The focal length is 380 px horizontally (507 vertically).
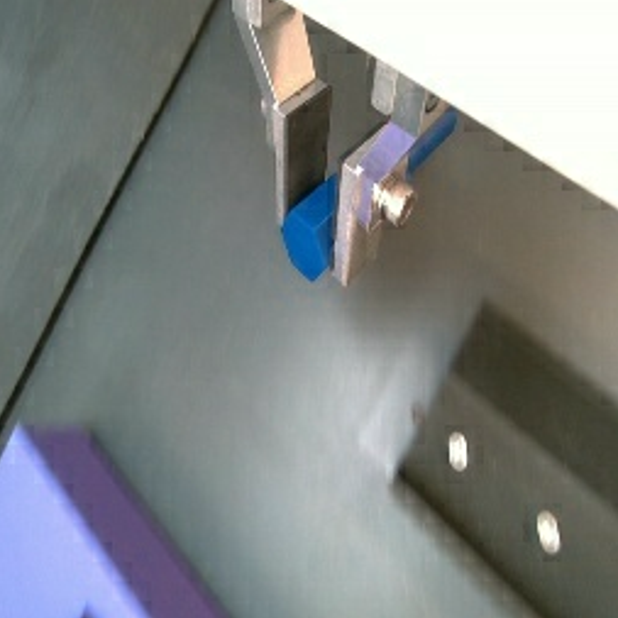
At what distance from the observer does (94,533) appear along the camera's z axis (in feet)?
0.73

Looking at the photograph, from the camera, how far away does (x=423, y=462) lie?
22.0cm

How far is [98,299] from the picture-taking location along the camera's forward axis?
1.016 ft

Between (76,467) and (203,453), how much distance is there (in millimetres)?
85

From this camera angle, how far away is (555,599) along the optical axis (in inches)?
7.66

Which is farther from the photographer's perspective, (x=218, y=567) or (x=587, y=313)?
(x=218, y=567)

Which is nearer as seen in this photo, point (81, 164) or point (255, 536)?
point (255, 536)

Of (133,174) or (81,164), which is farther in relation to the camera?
(133,174)

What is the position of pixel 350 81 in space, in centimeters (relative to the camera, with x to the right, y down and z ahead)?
(3.0, -12.3, 27.6)

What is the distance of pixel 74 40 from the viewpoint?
0.914 ft

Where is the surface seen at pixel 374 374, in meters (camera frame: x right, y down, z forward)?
(0.041, 0.031, 0.242)

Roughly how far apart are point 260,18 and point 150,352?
0.22 m

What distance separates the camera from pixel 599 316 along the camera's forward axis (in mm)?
214

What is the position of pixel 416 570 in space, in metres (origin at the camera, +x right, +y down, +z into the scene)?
(0.062, 0.113, 0.220)

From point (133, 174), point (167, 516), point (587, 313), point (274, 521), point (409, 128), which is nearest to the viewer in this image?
point (409, 128)

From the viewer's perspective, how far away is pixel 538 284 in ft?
0.74

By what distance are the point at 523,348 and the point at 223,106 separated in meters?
0.25

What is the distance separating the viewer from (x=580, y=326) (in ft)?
0.71

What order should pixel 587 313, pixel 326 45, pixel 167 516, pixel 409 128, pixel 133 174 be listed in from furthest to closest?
1. pixel 133 174
2. pixel 326 45
3. pixel 167 516
4. pixel 587 313
5. pixel 409 128

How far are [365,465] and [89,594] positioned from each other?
0.553ft

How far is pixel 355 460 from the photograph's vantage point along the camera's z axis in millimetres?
237

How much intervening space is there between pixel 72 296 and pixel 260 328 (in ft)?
0.58

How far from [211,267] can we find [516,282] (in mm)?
204
